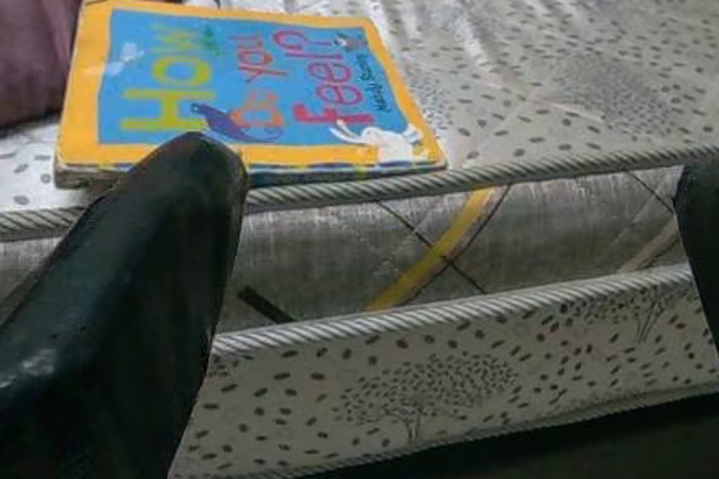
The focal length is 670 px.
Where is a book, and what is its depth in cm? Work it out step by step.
Location: (238, 97)
Edge pixels: (66, 91), (406, 85)
Size in the image = √((406 − 66)² + (91 − 85)²) = 340 px
Real size ≈ 19.4 cm
Distance from the camera = focal length × real size / size in the image = 670 × 19.4 / 340 = 38.2 cm
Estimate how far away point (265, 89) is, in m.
0.389
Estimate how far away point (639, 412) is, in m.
0.498
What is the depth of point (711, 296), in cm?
9.4
